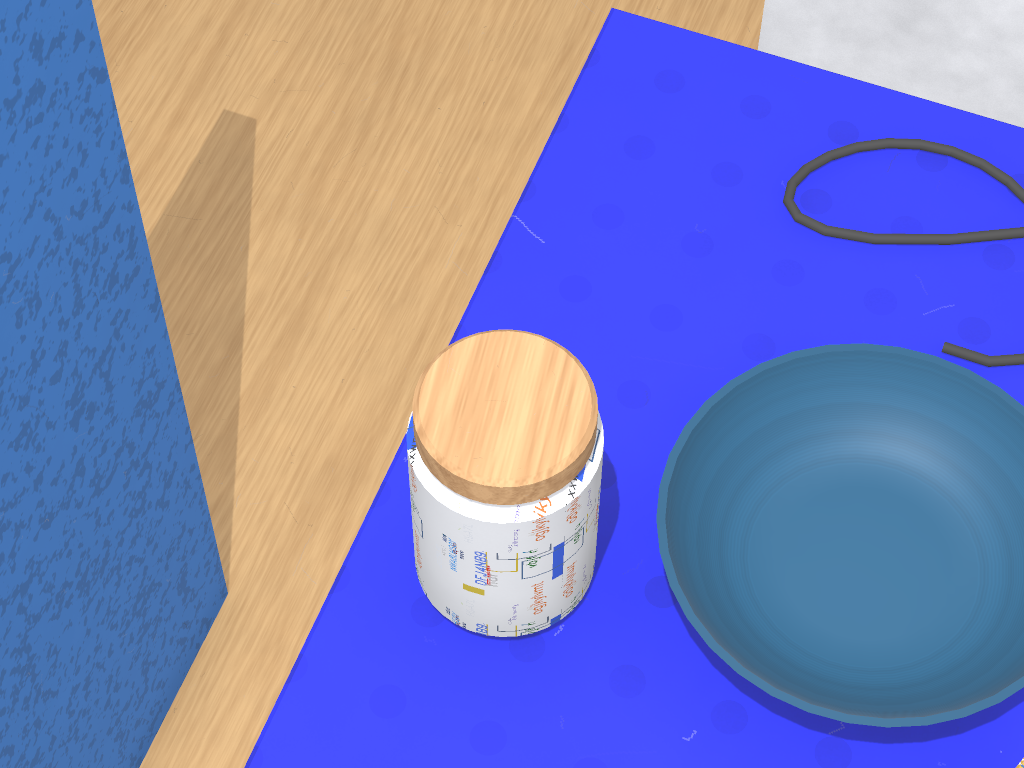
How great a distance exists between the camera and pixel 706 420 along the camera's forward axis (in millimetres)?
768

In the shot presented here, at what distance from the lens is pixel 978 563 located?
766 mm

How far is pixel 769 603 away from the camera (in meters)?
0.758

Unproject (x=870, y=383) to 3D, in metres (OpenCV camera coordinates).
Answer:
(0.127, 0.000, 0.787)

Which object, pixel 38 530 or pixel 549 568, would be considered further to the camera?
pixel 38 530

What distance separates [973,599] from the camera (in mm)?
759

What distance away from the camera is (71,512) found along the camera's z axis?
124.5 centimetres

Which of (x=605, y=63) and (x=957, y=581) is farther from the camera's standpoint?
(x=605, y=63)

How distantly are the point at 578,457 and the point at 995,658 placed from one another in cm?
16.8

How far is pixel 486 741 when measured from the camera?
0.735 m

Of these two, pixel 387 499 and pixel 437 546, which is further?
pixel 387 499

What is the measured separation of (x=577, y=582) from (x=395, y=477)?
86 mm

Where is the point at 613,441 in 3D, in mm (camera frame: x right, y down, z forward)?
(36, 21, 797)

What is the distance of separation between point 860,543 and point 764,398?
61mm

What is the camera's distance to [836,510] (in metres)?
0.778

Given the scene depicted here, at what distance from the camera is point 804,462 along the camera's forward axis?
0.786 meters

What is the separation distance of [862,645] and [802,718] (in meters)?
0.033
